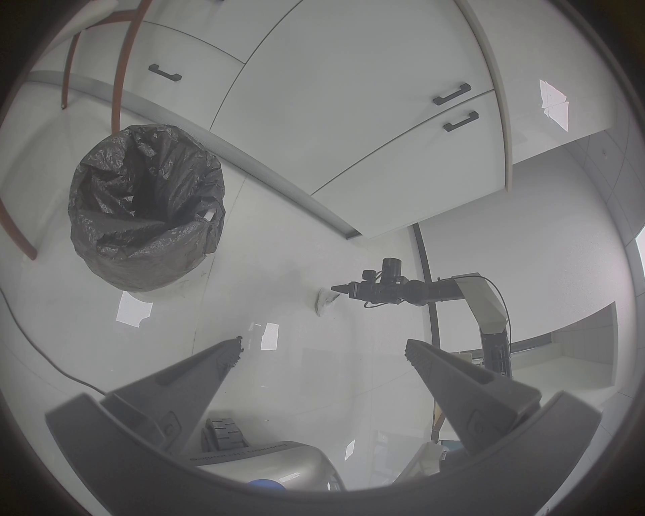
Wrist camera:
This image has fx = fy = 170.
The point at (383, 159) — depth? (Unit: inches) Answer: 18.0 in from the camera.
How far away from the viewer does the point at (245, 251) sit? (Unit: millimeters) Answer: That's 499 mm.
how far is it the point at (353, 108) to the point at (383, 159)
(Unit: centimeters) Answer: They're about 17.8 cm apart.
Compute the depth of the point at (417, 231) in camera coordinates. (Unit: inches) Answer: I'd say 95.6 in.
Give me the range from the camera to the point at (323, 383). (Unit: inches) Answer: It's 21.5 in away.
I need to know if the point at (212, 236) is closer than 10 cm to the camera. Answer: nope
